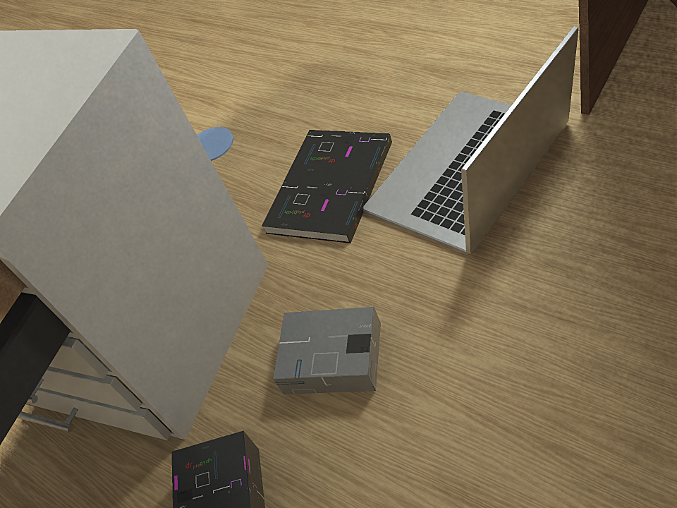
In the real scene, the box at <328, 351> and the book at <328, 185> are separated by 35.2 cm, point to point.
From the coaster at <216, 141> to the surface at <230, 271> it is 43.0 cm.
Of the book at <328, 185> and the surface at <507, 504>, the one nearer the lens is the surface at <507, 504>.
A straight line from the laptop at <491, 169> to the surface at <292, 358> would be 38.9 cm long.
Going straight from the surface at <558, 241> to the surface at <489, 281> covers 12.3 cm.
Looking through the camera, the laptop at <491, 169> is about 105.5 cm away.
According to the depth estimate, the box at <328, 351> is 104.9 cm from the camera.
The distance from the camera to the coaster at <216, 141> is 147.8 cm.
